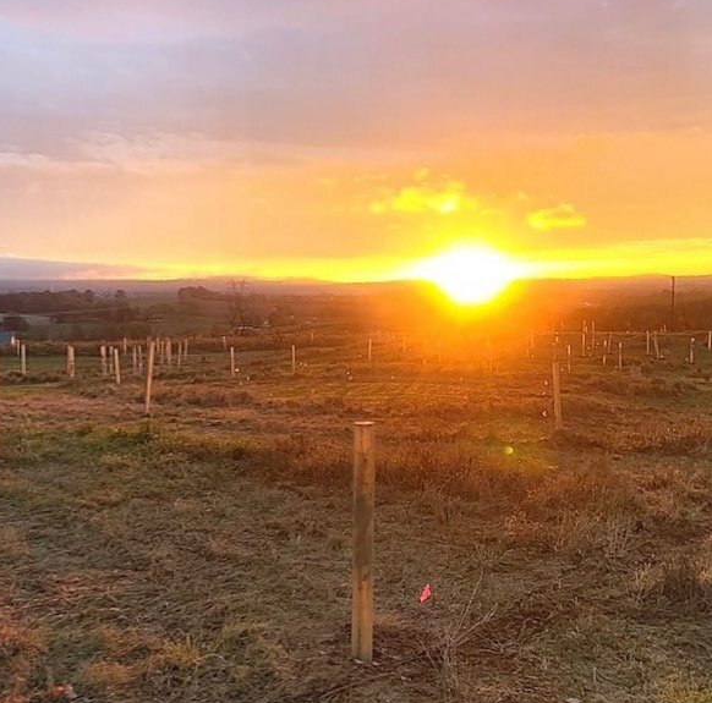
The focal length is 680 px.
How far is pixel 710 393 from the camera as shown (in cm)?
2048

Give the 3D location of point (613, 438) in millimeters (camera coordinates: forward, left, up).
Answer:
(12238, -4672, -1582)

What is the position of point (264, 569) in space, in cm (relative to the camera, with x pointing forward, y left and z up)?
(592, 79, -190)

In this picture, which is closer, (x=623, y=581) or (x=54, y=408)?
(x=623, y=581)

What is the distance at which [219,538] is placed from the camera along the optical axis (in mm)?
6674

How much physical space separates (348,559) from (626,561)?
2528 millimetres

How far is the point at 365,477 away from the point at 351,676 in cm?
122

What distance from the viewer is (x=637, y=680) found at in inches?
161

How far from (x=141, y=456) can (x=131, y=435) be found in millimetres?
1332

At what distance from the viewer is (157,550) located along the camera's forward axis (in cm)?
633

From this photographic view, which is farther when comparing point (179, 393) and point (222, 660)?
point (179, 393)

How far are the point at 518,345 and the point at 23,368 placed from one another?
2687 cm

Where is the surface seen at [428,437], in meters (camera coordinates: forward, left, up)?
(11.74, -1.26, -1.49)

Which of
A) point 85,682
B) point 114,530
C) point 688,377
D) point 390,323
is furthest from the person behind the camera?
point 390,323

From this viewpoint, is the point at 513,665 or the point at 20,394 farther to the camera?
the point at 20,394

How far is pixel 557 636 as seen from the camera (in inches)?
183

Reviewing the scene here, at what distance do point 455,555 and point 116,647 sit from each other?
10.0 feet

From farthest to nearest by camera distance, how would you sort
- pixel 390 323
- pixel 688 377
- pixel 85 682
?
pixel 390 323 > pixel 688 377 > pixel 85 682

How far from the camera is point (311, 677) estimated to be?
409 cm

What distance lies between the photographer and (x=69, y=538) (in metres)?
6.70

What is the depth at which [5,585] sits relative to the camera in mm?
5510

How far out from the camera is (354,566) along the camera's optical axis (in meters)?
4.18

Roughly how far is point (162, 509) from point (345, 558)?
255cm
